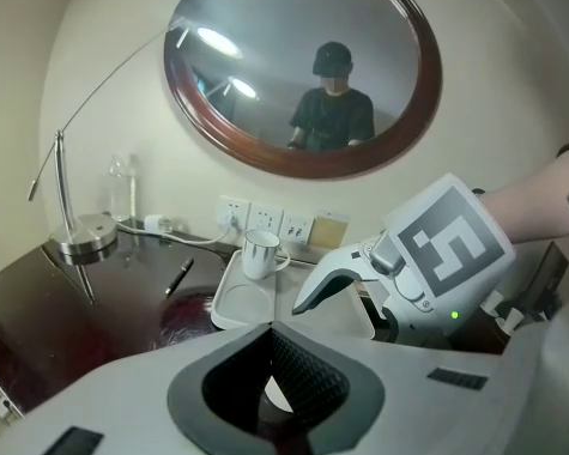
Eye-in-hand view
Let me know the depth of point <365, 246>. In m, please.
0.163 meters, roughly.
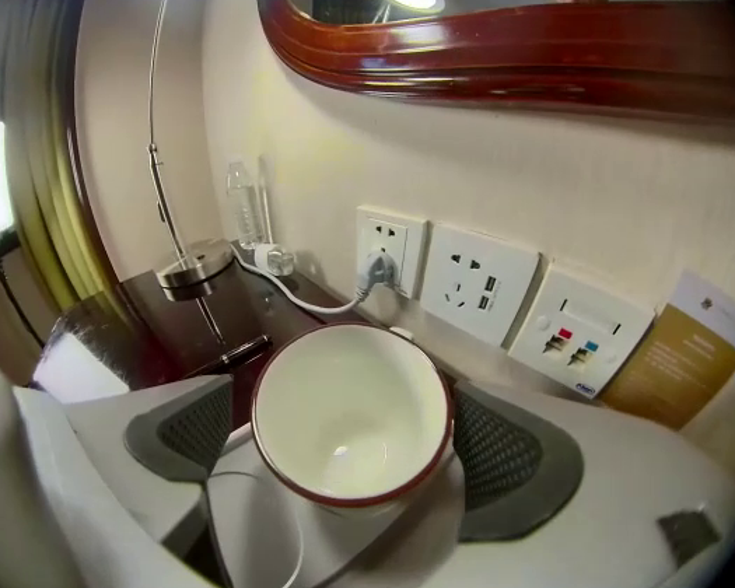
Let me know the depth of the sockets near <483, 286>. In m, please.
0.166 meters, roughly.
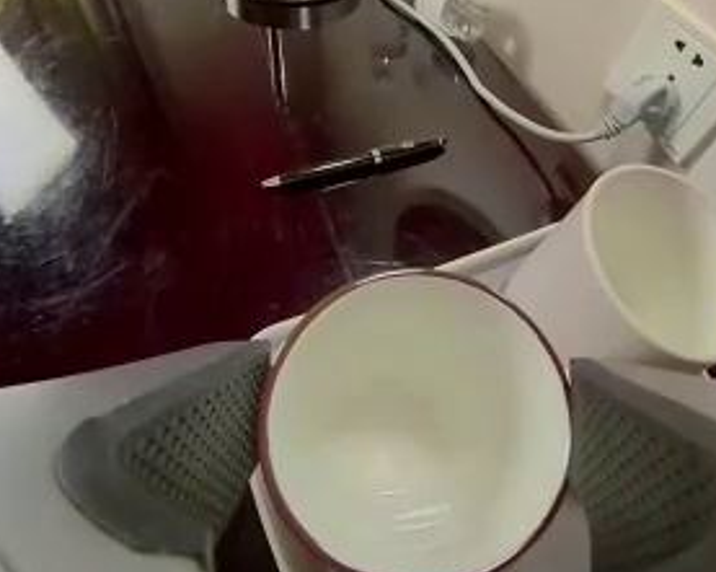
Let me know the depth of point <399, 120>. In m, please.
0.280 meters, roughly.
